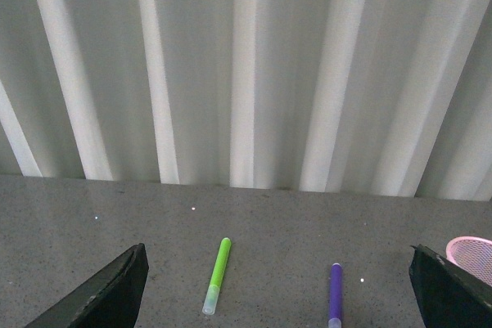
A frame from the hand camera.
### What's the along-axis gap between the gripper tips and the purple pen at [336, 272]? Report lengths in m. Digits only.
0.270

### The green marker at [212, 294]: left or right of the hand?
left

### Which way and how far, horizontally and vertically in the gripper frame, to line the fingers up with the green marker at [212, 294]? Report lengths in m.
0.053 to the left and 0.264 down

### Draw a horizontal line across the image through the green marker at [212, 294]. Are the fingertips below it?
no

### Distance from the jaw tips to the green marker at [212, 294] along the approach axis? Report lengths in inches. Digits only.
8.8

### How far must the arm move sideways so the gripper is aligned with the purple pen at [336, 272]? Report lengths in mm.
122 to the right

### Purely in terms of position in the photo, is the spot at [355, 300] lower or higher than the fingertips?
lower

